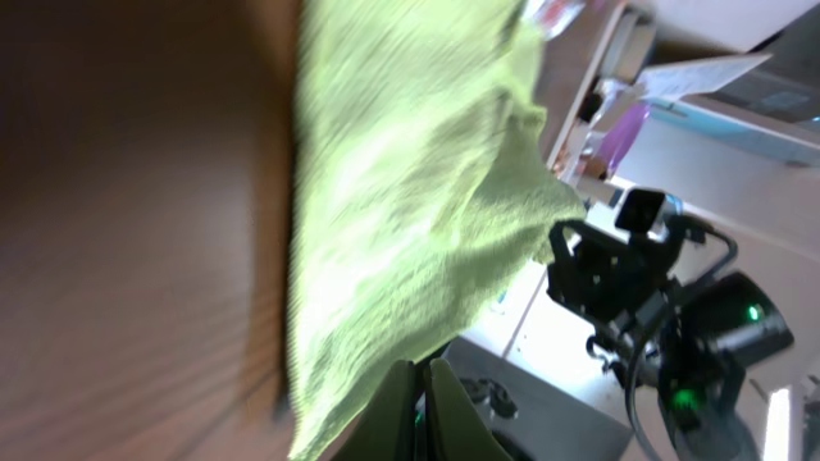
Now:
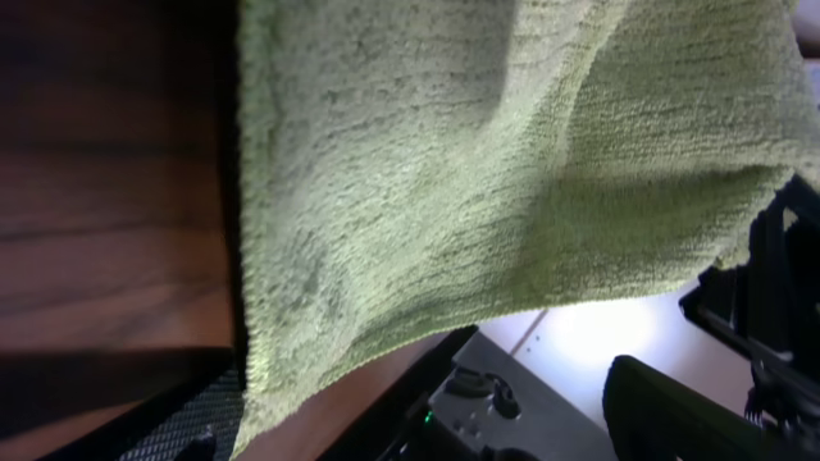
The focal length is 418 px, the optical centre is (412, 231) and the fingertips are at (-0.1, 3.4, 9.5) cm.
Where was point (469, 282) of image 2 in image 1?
[421, 327]
